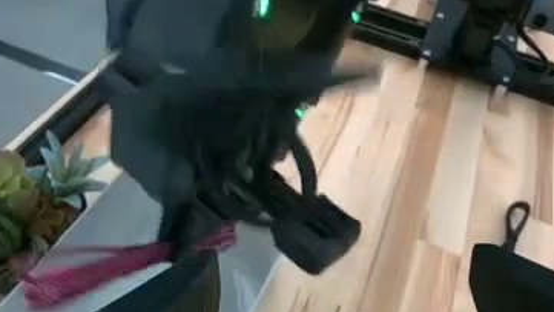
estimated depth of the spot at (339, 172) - 52.1 cm
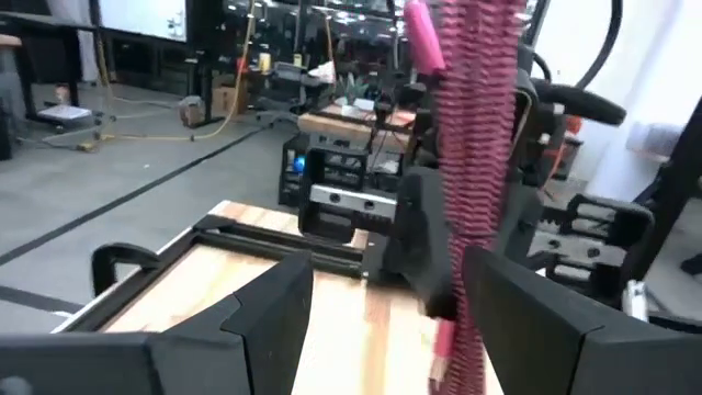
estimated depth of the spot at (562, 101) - 19.4 cm
